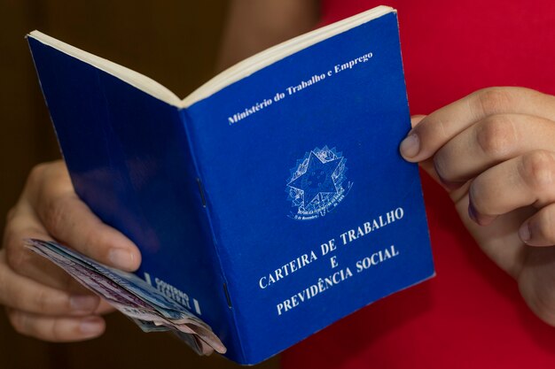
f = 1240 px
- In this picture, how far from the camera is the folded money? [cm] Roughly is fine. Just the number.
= 51
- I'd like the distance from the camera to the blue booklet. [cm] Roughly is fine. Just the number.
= 49
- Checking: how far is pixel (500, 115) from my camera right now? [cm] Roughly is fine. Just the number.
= 49
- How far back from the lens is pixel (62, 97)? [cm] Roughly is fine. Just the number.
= 53
